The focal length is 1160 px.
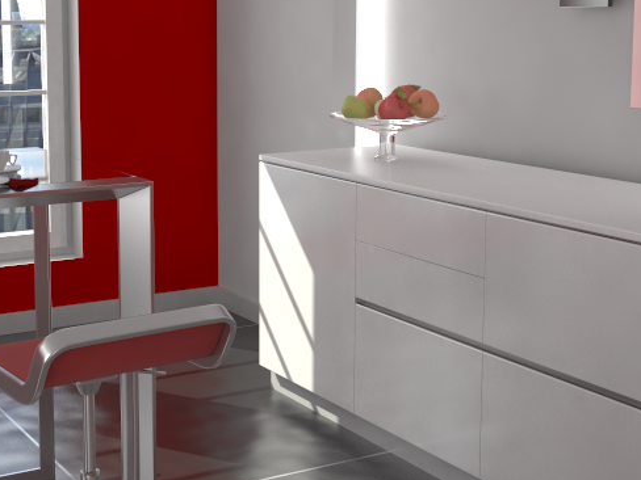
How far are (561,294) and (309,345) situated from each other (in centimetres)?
123

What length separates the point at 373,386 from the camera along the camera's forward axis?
3748 mm

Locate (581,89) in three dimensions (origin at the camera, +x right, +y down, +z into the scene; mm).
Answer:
(829, -484, 3809)

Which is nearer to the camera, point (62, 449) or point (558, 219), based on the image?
point (558, 219)

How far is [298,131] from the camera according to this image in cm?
484

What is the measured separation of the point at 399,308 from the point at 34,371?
1754mm

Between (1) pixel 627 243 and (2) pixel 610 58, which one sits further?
(2) pixel 610 58

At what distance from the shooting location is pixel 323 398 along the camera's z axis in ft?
13.1

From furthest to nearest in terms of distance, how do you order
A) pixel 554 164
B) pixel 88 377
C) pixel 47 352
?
pixel 554 164 > pixel 88 377 > pixel 47 352

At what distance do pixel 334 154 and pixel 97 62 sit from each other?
140 centimetres

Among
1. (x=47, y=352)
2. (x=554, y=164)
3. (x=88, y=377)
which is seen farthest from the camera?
(x=554, y=164)

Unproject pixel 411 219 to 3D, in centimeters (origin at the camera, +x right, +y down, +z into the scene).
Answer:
(27, -6, 349)

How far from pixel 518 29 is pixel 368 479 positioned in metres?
1.59

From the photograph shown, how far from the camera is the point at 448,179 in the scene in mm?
3624

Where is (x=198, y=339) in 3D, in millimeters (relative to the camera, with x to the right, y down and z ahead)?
(-229, 187, 2201)

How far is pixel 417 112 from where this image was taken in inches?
156

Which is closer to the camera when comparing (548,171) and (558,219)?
(558,219)

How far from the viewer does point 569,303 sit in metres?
3.00

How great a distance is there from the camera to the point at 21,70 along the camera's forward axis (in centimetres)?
497

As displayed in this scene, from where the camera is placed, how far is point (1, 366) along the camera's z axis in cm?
215

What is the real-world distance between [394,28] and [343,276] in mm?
1223

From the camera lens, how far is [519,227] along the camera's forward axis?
3118 mm

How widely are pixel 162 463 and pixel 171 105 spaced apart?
6.87ft
